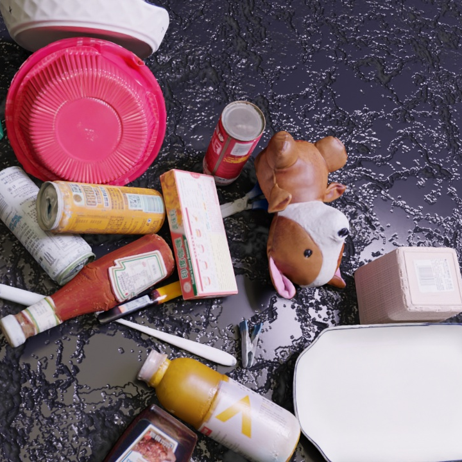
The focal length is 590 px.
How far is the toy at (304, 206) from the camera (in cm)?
72.9
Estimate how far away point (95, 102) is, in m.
0.66
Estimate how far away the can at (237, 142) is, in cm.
73.7
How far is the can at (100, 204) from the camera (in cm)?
68.8
